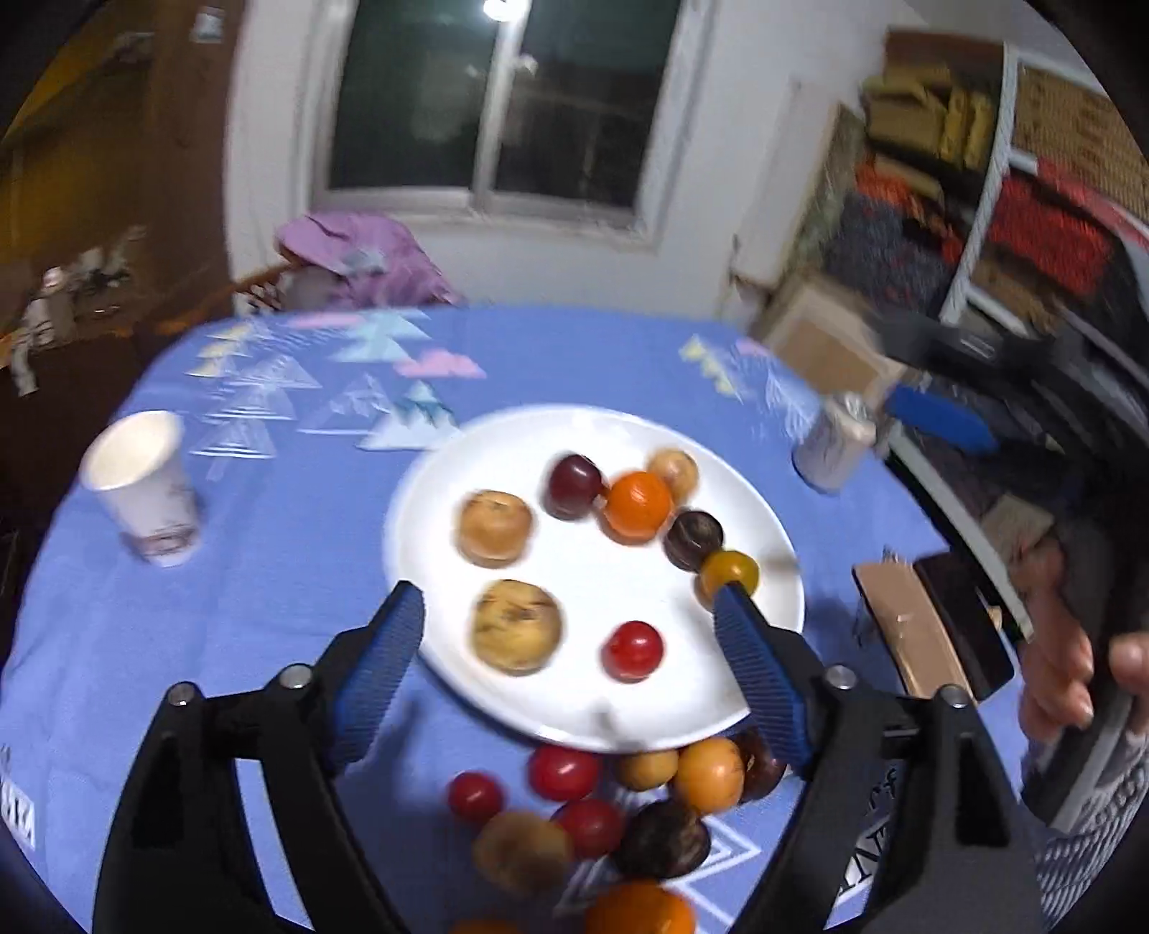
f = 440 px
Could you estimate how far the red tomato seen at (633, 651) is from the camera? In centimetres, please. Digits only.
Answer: 20.7
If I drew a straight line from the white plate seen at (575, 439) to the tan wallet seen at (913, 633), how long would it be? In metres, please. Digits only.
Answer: 0.333
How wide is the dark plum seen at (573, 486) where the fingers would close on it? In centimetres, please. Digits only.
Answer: 3.6
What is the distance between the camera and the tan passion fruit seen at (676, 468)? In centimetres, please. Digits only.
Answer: 30.8
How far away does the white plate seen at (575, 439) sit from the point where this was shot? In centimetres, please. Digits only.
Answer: 34.6
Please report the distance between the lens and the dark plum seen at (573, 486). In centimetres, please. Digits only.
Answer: 28.2
